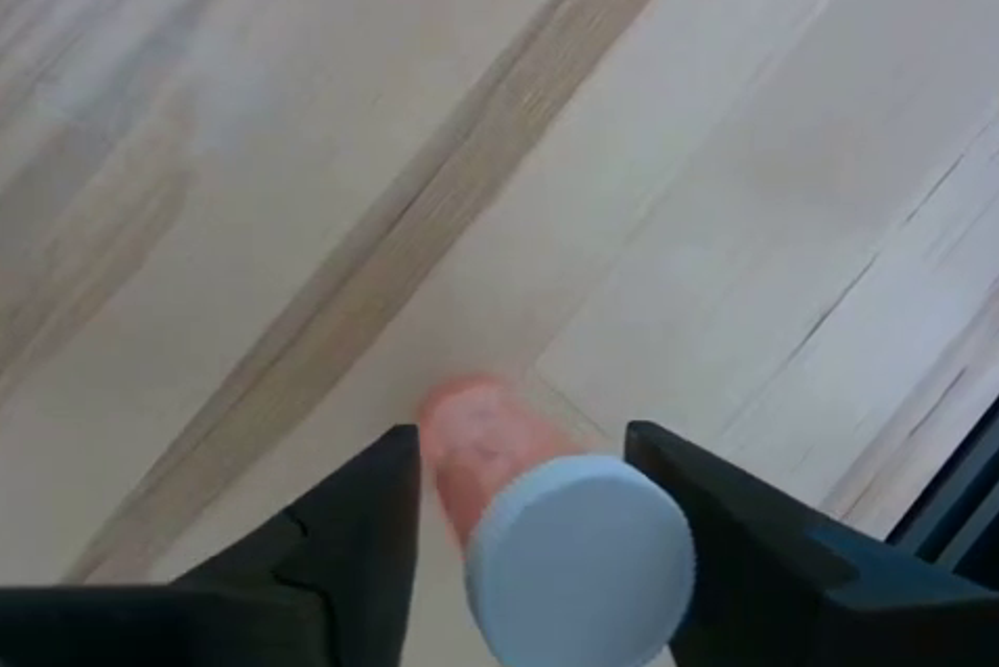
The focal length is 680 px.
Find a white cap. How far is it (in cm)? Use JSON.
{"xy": [582, 548], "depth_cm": 6.9}
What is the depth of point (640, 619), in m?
0.071
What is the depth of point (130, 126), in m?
0.112
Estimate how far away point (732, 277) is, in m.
0.140
